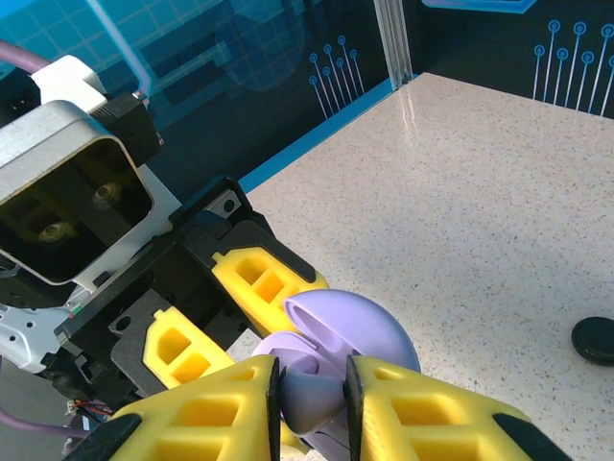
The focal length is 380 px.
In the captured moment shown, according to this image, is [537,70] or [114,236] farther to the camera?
[537,70]

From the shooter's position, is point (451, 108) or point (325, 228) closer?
point (325, 228)

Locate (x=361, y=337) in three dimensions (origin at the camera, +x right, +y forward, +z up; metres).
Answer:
(0.014, 0.102, -0.028)

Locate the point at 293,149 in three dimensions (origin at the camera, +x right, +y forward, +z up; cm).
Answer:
(-3.3, 81.9, 18.5)

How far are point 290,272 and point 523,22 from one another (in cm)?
66.8

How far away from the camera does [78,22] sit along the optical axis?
552 mm

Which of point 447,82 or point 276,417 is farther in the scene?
point 447,82

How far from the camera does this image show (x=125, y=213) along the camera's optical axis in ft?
0.40

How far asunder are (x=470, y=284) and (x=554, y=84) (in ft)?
1.29

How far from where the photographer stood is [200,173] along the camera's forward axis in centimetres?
76.6

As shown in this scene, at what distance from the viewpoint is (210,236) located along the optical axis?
153 mm

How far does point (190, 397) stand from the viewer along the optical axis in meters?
0.07

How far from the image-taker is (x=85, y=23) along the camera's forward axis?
0.56 meters

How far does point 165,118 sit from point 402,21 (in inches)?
21.03

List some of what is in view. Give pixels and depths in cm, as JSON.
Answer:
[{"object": "small black disc", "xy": [595, 339], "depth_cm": 35.9}]

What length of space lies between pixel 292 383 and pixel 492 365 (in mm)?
377

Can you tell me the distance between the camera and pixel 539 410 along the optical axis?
35.1cm

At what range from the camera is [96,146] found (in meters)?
0.10
